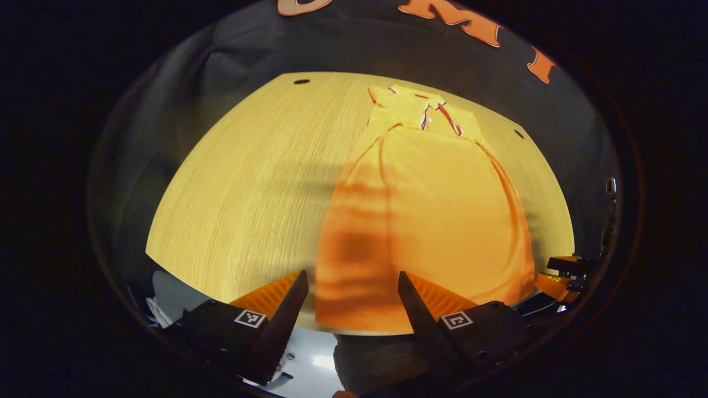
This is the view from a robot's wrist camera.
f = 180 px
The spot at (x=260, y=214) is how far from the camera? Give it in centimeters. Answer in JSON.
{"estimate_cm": 17.5}
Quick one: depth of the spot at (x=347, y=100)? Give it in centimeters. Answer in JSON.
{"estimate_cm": 31.8}
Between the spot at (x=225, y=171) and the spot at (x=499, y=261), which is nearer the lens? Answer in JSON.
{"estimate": "spot at (x=499, y=261)"}
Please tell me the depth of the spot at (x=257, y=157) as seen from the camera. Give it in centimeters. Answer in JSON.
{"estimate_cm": 21.9}
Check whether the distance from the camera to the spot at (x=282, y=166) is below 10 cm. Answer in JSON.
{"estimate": false}
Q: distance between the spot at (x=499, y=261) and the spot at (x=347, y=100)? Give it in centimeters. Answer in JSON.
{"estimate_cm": 41.5}
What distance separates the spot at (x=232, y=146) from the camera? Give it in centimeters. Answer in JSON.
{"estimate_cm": 23.1}
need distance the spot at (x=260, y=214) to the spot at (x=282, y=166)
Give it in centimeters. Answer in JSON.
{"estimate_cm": 7.8}
